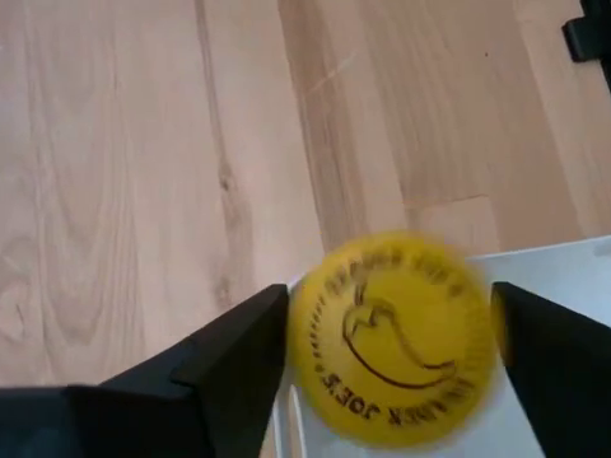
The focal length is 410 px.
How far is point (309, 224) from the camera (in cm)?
21.5
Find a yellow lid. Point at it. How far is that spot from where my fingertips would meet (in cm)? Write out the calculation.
Where the fingertips would meet: at (383, 305), depth ≈ 11.0 cm
Yellow lid: at (391, 339), depth ≈ 9.6 cm
Forward = object depth - fingertip depth = 9.6 - 11.0 = -1.4 cm
Right of the fingertips ≈ 0.1 cm
Down from the fingertips ≈ 0.6 cm
Total distance = sqrt(forward^2 + right^2 + down^2) = sqrt((-1.4)^2 + 0.1^2 + 0.6^2) = 1.5 cm
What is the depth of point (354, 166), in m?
0.223
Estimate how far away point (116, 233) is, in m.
0.207
